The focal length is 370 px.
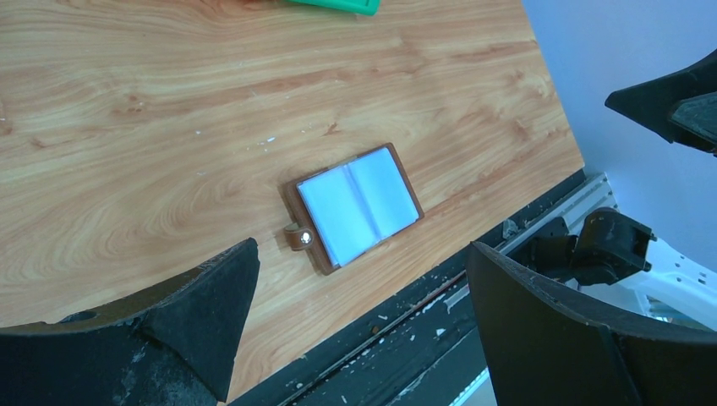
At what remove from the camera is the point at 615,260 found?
17.45 inches

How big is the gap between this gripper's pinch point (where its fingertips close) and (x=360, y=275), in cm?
26.4

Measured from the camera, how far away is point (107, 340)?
0.062 metres

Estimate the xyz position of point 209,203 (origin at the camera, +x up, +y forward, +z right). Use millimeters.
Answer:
(3, 337, -144)

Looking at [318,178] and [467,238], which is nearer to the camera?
[318,178]

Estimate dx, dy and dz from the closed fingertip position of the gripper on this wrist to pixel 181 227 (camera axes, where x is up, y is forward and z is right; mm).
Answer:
(-1, 172, -161)

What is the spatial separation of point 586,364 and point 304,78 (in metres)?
0.401

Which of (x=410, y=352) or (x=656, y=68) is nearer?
(x=410, y=352)

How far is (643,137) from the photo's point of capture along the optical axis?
664mm

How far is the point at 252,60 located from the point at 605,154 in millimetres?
689

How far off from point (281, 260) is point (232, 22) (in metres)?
0.252

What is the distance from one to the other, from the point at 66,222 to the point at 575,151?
766 mm

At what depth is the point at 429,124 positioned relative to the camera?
0.504 metres

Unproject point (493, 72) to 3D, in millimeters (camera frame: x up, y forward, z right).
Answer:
(222, 601, 212)

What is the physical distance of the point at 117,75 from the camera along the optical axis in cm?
31.5

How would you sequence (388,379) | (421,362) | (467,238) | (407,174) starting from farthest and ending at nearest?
(467,238)
(407,174)
(421,362)
(388,379)

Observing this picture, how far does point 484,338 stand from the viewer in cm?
12.8

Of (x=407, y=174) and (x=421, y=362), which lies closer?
(x=421, y=362)

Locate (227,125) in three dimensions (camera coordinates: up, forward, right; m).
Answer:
(0.080, 0.358, -0.135)

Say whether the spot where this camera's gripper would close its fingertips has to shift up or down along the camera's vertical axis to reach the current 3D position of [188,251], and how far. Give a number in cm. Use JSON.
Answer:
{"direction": "down", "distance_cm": 2.2}

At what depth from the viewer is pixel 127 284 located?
29.3cm

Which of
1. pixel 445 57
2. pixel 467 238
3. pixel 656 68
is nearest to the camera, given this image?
pixel 467 238

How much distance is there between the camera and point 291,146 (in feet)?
1.276

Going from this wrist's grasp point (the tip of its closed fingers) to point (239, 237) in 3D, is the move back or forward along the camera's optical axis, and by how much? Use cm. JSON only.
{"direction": "forward", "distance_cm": 19.6}

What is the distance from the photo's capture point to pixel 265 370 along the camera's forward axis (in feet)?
1.104

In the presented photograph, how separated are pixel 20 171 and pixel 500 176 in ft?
1.815

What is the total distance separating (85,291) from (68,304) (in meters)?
0.013
